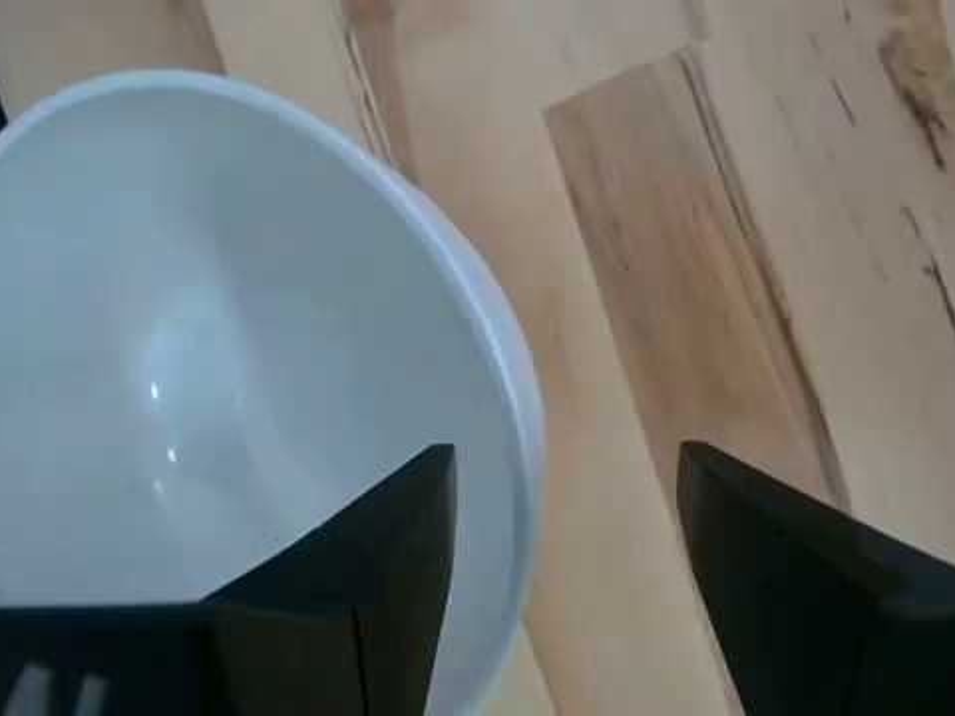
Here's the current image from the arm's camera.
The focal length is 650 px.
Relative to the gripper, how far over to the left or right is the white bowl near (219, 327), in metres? left by 0.087
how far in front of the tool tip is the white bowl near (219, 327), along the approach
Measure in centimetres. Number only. 6.6
